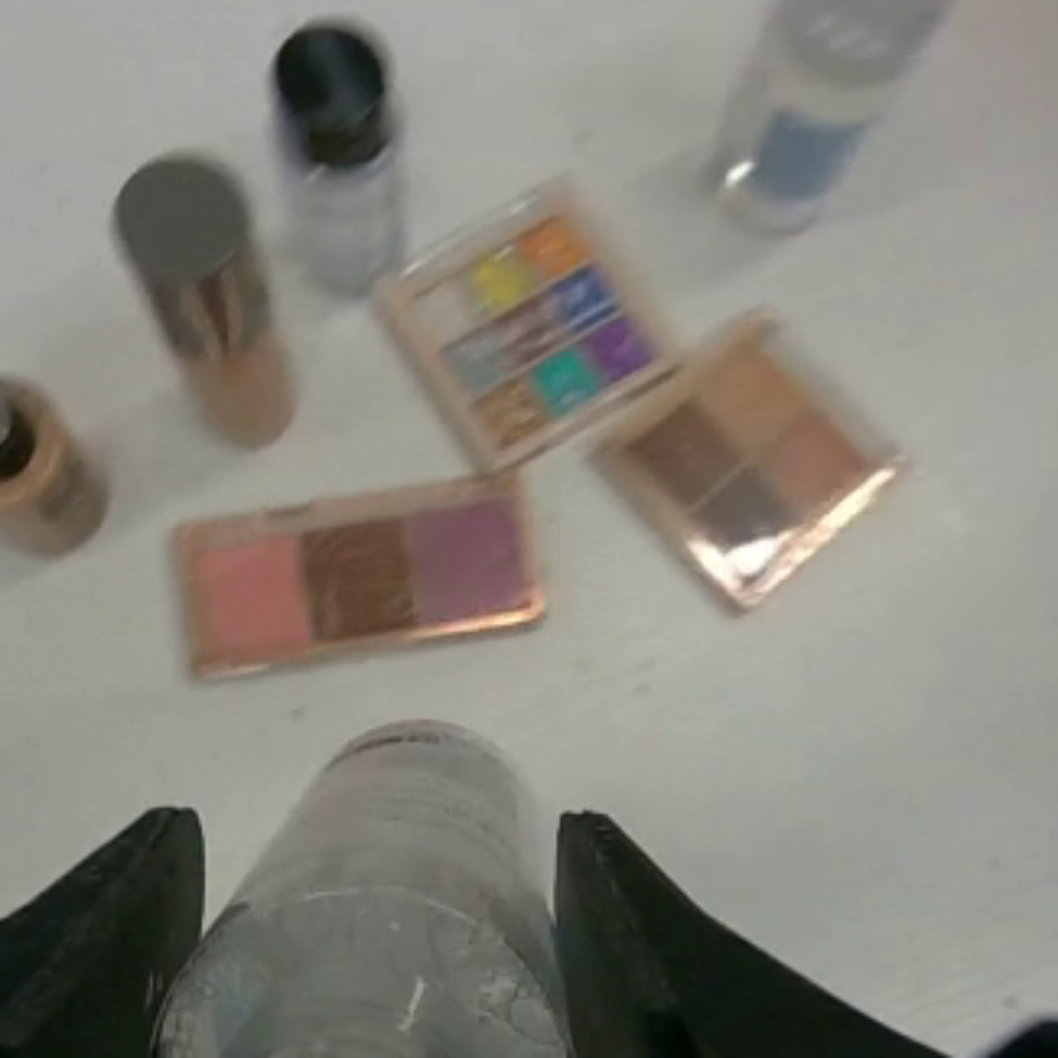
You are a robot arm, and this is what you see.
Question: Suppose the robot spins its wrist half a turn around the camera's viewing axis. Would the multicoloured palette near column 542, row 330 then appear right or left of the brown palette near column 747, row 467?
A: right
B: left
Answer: A

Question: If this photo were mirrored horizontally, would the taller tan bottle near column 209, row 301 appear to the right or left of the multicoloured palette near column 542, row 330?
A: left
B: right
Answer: B

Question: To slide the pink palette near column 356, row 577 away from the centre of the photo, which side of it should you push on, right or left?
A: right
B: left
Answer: A

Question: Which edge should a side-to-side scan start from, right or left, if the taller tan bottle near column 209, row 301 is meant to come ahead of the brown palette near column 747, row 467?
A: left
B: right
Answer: A

